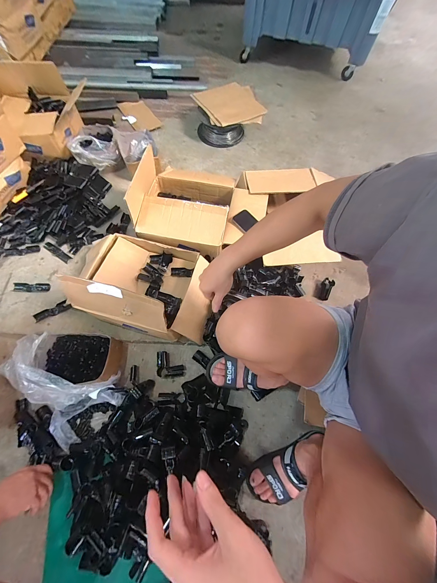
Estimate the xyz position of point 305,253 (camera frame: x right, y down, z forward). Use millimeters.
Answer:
(278, -122, 769)

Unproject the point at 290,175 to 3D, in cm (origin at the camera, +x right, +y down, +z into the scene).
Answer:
(28.2, -45.3, 94.6)

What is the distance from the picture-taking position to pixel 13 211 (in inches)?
38.43

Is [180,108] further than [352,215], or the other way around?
[180,108]

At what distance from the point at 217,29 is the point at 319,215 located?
1.958 meters

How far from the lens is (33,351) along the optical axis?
0.707 m

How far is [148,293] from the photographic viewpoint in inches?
31.18

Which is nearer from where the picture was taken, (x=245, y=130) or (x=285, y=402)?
(x=285, y=402)

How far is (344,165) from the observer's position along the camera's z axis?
120.7cm

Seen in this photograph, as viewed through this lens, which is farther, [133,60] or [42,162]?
[133,60]

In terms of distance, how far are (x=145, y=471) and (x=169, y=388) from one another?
0.787 feet

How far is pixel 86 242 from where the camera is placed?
37.78 inches

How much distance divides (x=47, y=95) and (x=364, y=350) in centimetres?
158.7

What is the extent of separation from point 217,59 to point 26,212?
149.5 centimetres

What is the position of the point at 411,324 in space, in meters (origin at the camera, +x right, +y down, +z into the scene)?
(0.215, 0.036, 0.270)

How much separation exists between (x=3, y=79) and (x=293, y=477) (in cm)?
181.2

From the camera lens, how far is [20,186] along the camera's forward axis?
102.2 cm

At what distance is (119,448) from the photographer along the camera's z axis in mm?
612

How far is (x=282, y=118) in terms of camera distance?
1312 millimetres

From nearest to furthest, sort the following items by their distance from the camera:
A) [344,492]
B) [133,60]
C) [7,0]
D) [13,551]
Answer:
1. [344,492]
2. [13,551]
3. [7,0]
4. [133,60]

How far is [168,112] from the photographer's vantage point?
1.316m

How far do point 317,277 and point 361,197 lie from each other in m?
0.644

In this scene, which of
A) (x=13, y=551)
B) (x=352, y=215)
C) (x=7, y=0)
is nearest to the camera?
(x=352, y=215)
